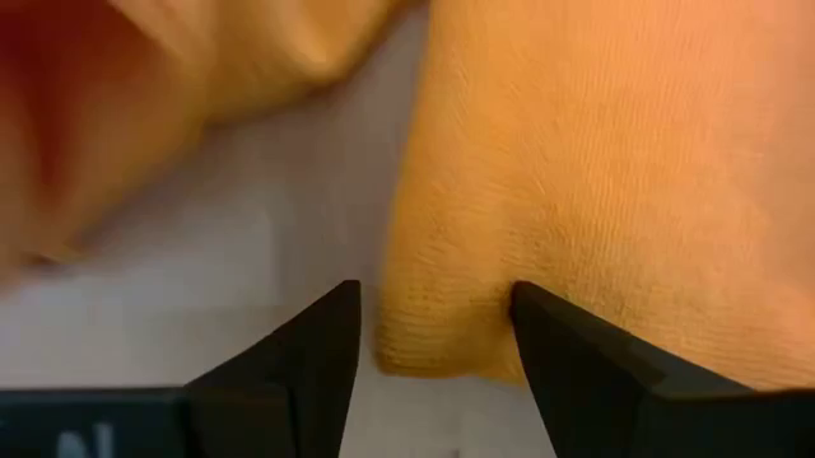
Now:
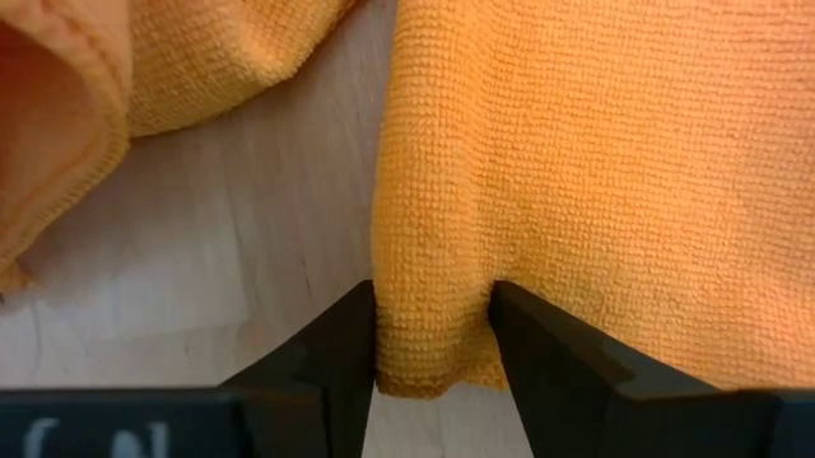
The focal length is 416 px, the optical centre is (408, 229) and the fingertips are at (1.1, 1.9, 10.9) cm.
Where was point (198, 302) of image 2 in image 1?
[232, 284]
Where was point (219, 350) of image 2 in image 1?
[247, 330]
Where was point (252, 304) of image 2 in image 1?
[283, 289]
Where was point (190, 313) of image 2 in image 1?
[224, 294]
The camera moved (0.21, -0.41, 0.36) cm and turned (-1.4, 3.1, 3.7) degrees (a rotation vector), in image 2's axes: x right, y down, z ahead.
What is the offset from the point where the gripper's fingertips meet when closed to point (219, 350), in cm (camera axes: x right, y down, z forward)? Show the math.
Same point in image 1: (247, 330)
Lens distortion: small
Without the rotation = (247, 330) rotated by (1.4, -3.1, -3.7) degrees = (228, 332)
Disparity in y = 332 - 350 = -18 px
Pixels from centre = 332 - 229 = 103 px
Depth = (focal length * move down - pixels from centre * move ahead) / disparity = (416 * (-0.41) - 103 * 0.36) / (-18) = (-170.56 - 37.08) / (-18) = -207.64 / (-18) = 11.5 cm
Right of the camera = (x - centre x) * depth / focal length = (219 - 408) * 11.5 / 416 = -5.2 cm
Down from the camera = (y - centre y) * depth / focal length = (350 - 229) * 11.5 / 416 = 3.3 cm
From the fingertips = (right, down, depth) - fingertips = (-5.2, 3.3, 11.5) - (1.1, 1.9, 10.9) = (-6.3, 1.4, 0.6) cm
Is that point where the fingertips would close? no
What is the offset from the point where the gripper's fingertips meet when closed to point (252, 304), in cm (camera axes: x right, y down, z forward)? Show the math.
Same point in image 1: (283, 289)
Lens distortion: small
Without the rotation = (283, 289) rotated by (1.4, -3.1, -3.7) degrees = (262, 288)
Disparity in y = 288 - 304 = -16 px
Pixels from centre = 288 - 229 = 59 px
Depth = (focal length * move down - pixels from centre * move ahead) / disparity = (416 * (-0.41) - 59 * 0.36) / (-16) = (-170.56 - 21.24) / (-16) = -191.8 / (-16) = 12.0 cm
Right of the camera = (x - centre x) * depth / focal length = (252 - 408) * 12.0 / 416 = -4.5 cm
Down from the camera = (y - centre y) * depth / focal length = (304 - 229) * 12.0 / 416 = 2.2 cm
From the fingertips = (right, down, depth) - fingertips = (-4.5, 2.2, 12.0) - (1.1, 1.9, 10.9) = (-5.6, 0.3, 1.1) cm
Is that point where the fingertips would close? no
